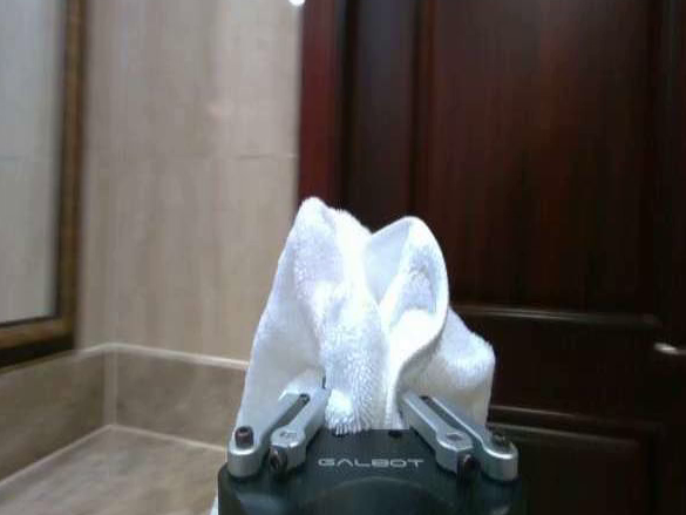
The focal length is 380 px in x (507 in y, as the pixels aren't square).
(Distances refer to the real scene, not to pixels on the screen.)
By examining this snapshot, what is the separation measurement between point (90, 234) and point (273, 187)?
1.143 feet

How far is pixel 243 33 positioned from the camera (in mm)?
757

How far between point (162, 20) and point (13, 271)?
1.492 feet

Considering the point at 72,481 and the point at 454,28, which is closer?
the point at 72,481

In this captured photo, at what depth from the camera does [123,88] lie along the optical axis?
790 mm

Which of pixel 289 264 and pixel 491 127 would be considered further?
pixel 491 127

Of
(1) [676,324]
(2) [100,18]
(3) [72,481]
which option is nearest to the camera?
(3) [72,481]

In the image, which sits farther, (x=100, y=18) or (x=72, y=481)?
(x=100, y=18)

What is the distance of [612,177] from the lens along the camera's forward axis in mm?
690

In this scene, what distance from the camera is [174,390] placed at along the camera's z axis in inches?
29.44

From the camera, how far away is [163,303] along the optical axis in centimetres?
77.5

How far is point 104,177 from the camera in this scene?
0.748 meters

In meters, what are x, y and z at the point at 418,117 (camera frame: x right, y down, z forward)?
(0.149, -0.207, 0.765)

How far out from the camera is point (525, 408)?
0.720 meters

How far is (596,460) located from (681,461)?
0.421 ft

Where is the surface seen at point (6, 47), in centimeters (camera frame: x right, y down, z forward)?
(-53.8, -25.1, 61.1)

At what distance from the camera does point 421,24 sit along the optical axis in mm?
766

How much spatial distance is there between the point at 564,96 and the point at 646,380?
0.405m

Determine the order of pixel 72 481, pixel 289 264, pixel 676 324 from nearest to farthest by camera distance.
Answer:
pixel 289 264 < pixel 72 481 < pixel 676 324

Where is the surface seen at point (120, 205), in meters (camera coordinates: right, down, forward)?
(-0.466, -0.081, 0.798)

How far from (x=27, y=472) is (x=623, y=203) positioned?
3.416 feet

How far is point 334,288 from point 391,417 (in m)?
0.066

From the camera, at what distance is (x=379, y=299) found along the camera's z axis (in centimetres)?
22.2
